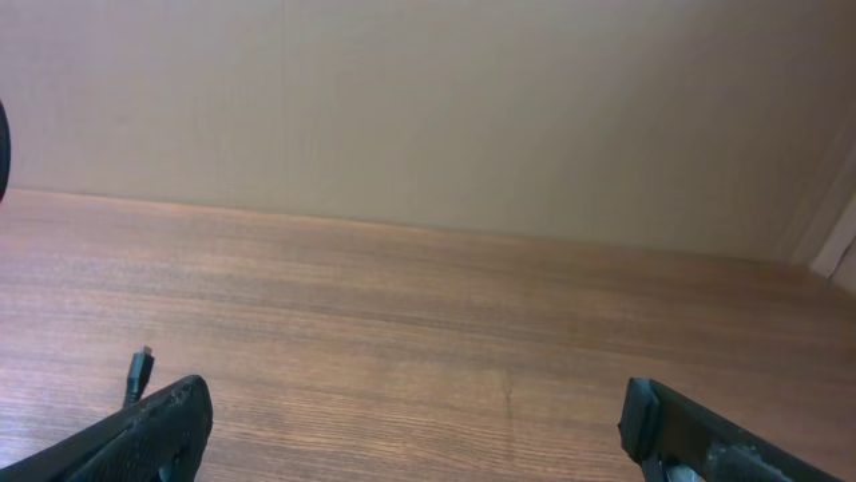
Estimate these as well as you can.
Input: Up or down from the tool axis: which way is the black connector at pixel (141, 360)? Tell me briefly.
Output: You'd move down.
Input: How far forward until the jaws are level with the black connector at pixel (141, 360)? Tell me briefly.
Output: Something like 19.9cm.
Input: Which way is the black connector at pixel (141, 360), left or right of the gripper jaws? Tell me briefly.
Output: Looks like left.
